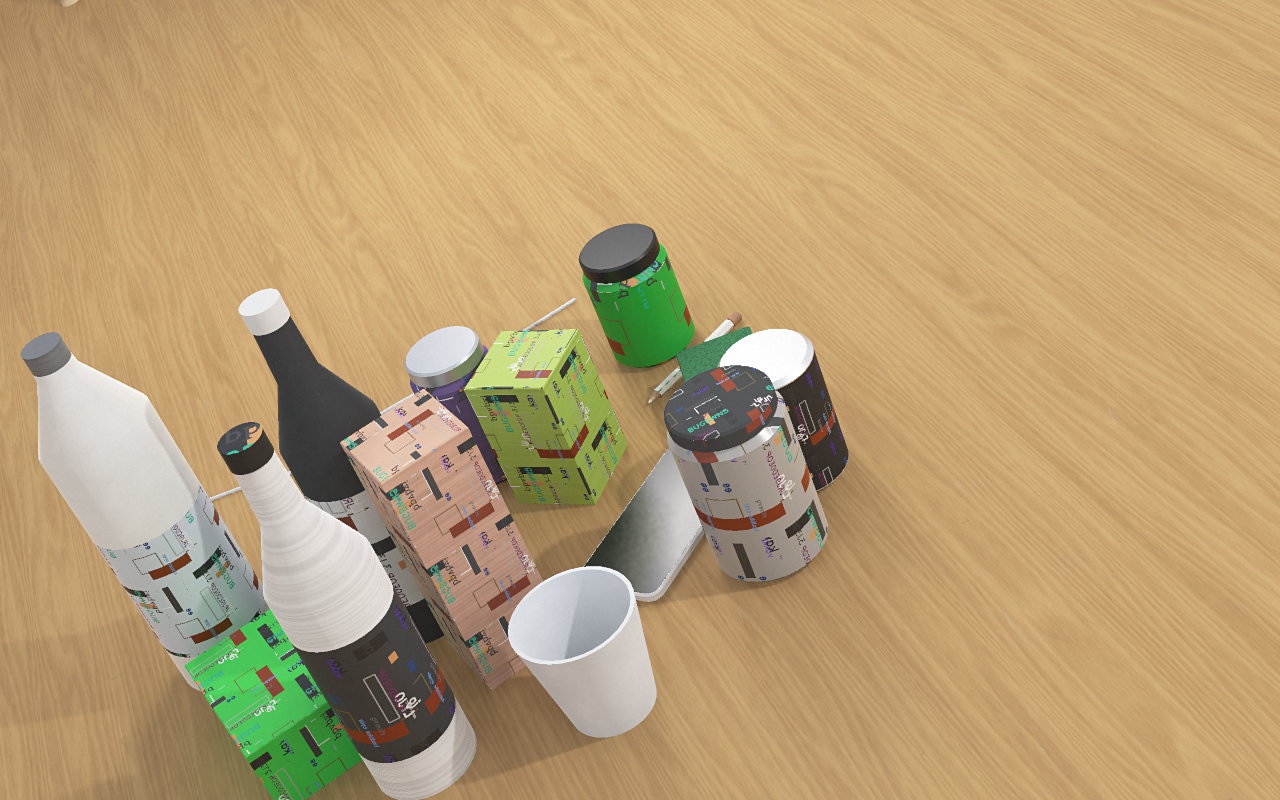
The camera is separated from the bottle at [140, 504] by 1.35 meters.
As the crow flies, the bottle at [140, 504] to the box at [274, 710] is 0.18 meters.
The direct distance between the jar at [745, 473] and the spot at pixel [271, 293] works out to 0.35 meters.
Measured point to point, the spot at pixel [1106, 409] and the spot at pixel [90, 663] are 0.83 meters apart.
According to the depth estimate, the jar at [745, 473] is 1.29 meters from the camera.
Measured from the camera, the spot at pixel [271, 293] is 1.28 meters away.
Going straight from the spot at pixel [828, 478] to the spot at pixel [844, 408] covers 0.09 meters.
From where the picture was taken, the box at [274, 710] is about 1.32 meters away.
